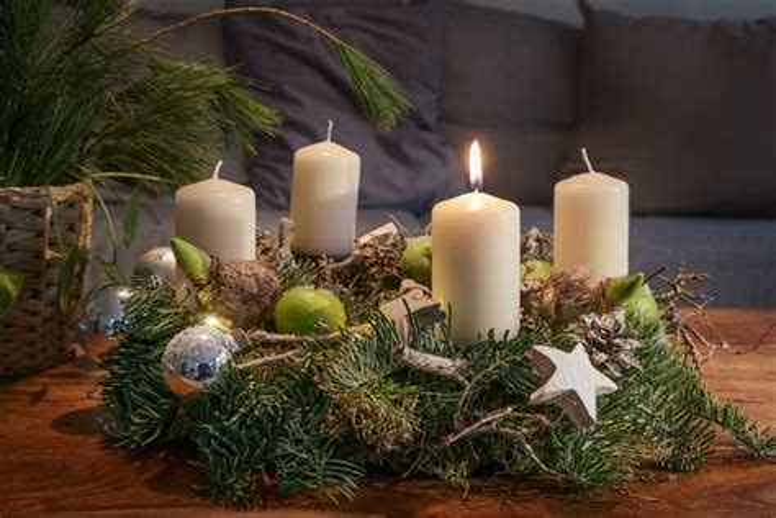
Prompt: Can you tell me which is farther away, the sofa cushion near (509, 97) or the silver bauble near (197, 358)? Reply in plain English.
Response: Probably the sofa cushion.

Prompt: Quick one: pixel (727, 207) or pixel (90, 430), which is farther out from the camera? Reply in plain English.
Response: Pixel (727, 207), it's more distant.

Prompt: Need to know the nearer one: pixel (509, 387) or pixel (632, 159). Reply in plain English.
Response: Pixel (509, 387) is nearer.

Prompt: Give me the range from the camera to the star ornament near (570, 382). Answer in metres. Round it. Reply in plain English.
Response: 1.3 m from the camera.

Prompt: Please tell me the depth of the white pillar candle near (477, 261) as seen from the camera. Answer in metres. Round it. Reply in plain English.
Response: 1.4 m from the camera.

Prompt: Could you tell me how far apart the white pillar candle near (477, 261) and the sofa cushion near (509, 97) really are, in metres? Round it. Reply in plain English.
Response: I get 2.0 m.

